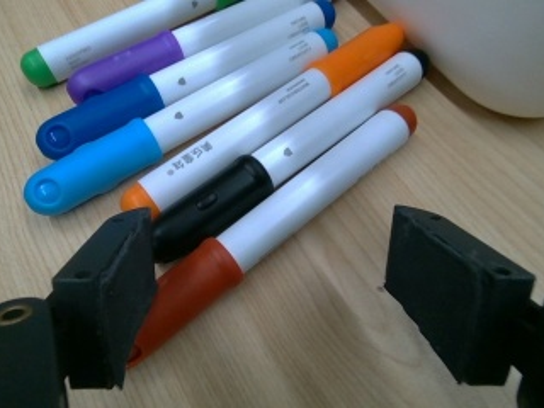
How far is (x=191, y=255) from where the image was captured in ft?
0.360

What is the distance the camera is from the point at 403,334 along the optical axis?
119mm

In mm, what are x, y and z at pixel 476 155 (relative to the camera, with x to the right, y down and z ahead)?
(79, -19, 151)

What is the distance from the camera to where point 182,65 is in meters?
0.141

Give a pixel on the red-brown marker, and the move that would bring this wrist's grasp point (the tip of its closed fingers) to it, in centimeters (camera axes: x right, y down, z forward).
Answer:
(279, 237), offset (0.4, 0.4, 0.6)

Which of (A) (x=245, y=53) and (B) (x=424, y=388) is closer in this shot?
(B) (x=424, y=388)

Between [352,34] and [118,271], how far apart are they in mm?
157

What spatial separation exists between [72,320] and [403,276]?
7.3cm

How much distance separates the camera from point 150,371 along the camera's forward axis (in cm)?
10.8

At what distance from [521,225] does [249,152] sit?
100 millimetres

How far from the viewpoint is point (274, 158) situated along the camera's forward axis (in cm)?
12.6

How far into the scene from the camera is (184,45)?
147 millimetres

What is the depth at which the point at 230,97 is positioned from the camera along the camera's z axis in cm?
13.8

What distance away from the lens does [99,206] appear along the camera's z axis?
0.129 meters

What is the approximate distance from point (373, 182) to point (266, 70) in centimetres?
5.9

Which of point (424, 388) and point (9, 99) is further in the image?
point (9, 99)

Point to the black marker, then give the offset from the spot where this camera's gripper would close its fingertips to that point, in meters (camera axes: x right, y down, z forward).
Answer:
[220, 204], offset (-0.015, -0.006, 0.005)

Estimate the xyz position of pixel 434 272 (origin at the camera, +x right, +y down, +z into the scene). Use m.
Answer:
(0.034, 0.014, 0.081)
